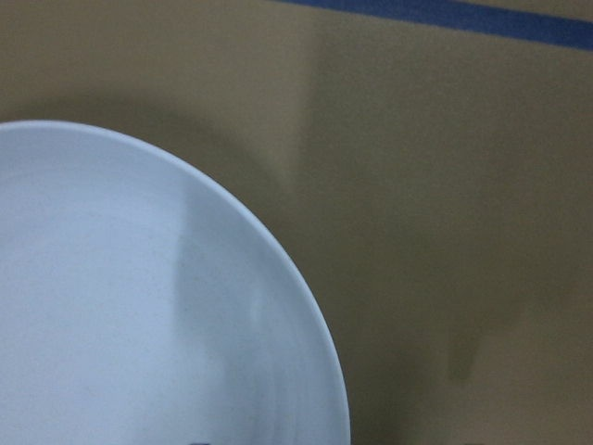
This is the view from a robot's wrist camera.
[request] Taking depth into account, what's the distance between the spot at (578, 103) and the spot at (155, 298) in cm?
[reply] That's roughly 18.3 centimetres.
[request] Length of the straight line joining the spot at (561, 130) and the spot at (402, 172) in cm?
[reply] I'd say 6.1 centimetres.
[request] Find the depth of the spot at (165, 133). Answer in cm.
[reply] That's 18.0 centimetres.
[request] At what distance from the camera does the spot at (402, 172) appear in cm?
[reply] 17.0 centimetres from the camera.
[request] Say the depth of the spot at (578, 103). Answer in cm.
[reply] About 16.0 centimetres.
[request] What's the camera's distance to the spot at (155, 298) in cm?
[reply] The camera is 18.0 centimetres from the spot at (155, 298).
[request] Please report the distance between the lens and the spot at (409, 362). Answer in cm.
[reply] Estimated at 17.6 centimetres.
[request] Give an estimate of the distance between the spot at (409, 362) and the spot at (161, 221). Answer in cm.
[reply] roughly 11.6 centimetres
